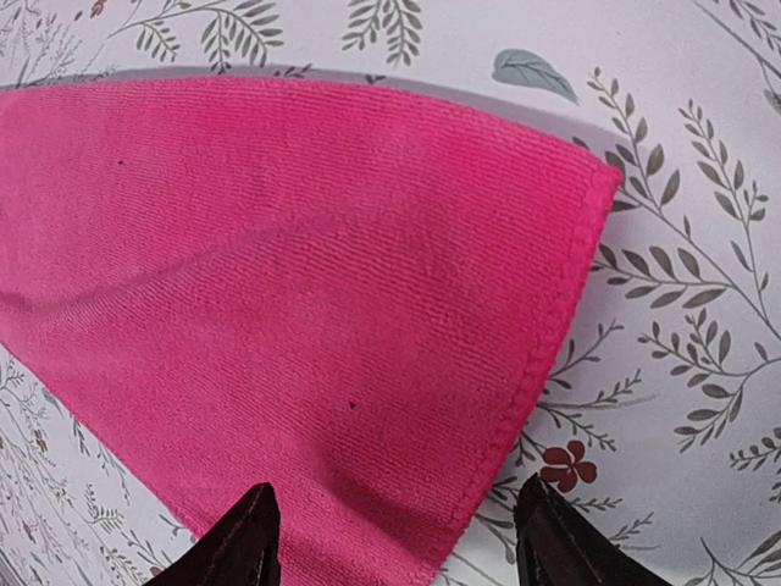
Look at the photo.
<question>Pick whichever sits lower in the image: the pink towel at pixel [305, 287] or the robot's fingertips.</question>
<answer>The robot's fingertips.</answer>
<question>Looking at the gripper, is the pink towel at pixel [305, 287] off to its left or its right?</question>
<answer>Left.</answer>
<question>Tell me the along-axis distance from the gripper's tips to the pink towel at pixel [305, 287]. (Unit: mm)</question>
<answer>33 mm.</answer>
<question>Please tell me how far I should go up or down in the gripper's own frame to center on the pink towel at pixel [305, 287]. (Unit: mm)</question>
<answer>Up by 43 mm.</answer>
